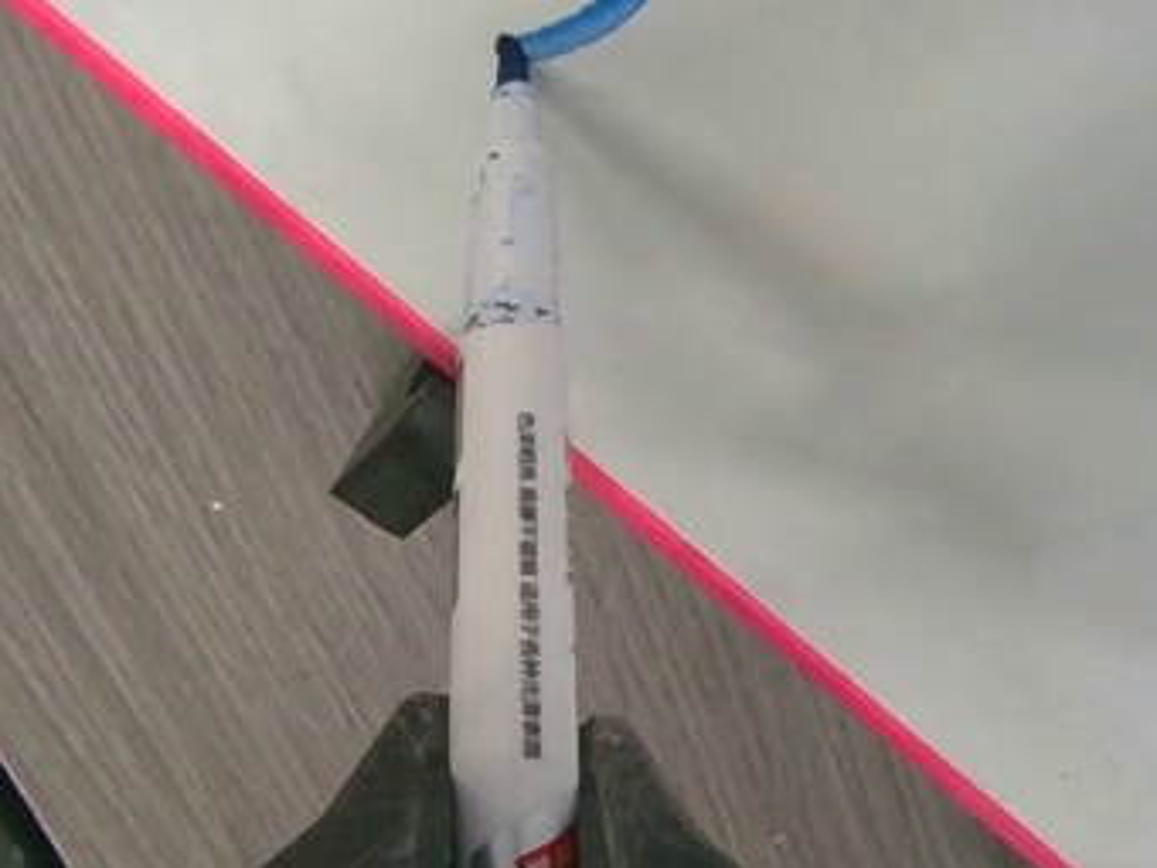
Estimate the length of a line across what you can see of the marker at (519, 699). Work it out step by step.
Actual span ≈ 1.0 cm
Edge pixels: (450, 699), (576, 699)
Span in pixels = 576 - 450 = 126 px
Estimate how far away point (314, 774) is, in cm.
26.2
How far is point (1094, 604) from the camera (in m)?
0.174
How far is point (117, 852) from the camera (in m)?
0.269
